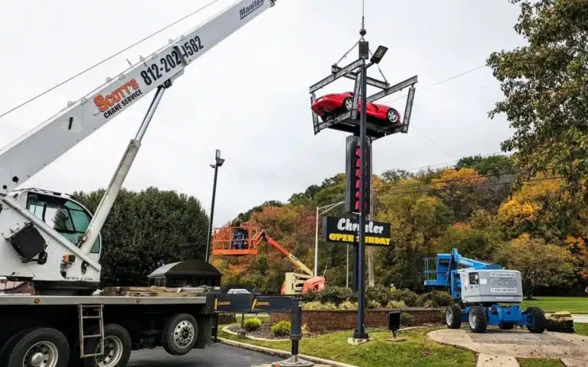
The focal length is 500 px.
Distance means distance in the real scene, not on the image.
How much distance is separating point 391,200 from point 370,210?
19.3 m

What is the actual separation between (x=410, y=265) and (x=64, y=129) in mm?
39266

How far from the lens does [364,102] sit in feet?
45.4

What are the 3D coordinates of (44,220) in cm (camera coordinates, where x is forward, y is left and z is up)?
(932, 468, -70)

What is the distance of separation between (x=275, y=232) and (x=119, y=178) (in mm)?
48447

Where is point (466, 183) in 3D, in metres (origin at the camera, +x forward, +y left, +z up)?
(56.66, -19.71, 0.04)

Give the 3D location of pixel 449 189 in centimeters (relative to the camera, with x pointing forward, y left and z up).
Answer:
(5525, -1734, -72)

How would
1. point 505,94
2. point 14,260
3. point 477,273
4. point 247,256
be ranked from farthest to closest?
point 247,256, point 477,273, point 505,94, point 14,260

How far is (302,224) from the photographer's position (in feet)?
190

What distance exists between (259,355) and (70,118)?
790 cm

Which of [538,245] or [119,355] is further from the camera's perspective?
[538,245]

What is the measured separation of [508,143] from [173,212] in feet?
88.5

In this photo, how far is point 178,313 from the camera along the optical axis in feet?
34.3

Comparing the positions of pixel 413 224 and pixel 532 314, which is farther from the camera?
pixel 413 224

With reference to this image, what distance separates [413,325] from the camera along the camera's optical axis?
18156mm

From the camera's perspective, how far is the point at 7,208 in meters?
8.34

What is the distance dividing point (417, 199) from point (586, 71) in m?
33.8

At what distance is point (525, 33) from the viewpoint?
1310cm

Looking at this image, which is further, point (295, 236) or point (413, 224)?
point (295, 236)

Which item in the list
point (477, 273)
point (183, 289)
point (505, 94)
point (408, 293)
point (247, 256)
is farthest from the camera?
point (247, 256)

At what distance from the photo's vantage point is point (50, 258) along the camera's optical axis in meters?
8.82

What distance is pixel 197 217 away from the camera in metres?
37.8

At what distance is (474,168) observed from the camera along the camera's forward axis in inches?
2479
